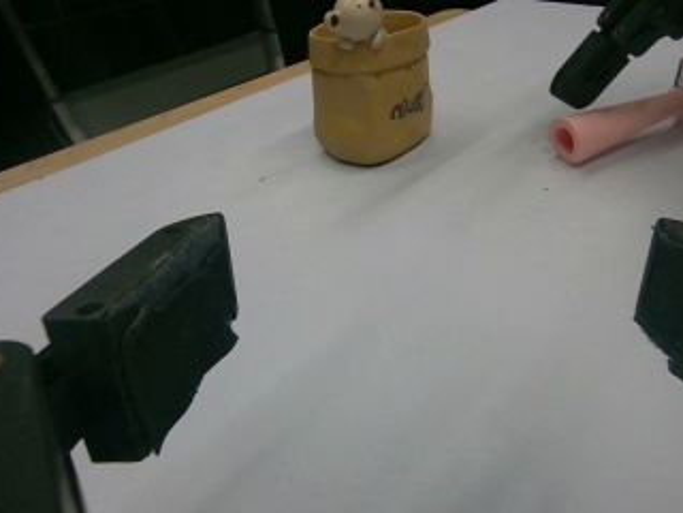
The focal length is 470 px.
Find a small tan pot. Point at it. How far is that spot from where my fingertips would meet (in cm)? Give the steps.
Where the fingertips would meet: pixel (444, 265), depth ≈ 11.2 cm
Small tan pot: pixel (370, 82), depth ≈ 27.3 cm
Forward = object depth - fingertip depth = 27.3 - 11.2 = 16.1 cm
Right of the fingertips ≈ -2.9 cm
Down from the fingertips ≈ -10.5 cm
Total distance = √(forward² + right² + down²) = √(16.1² + (-2.9)² + (-10.5)²) = 19.4 cm
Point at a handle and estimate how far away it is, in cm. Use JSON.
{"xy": [588, 133], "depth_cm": 27.2}
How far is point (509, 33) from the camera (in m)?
0.523
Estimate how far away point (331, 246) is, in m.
0.246
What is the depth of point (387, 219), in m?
0.261
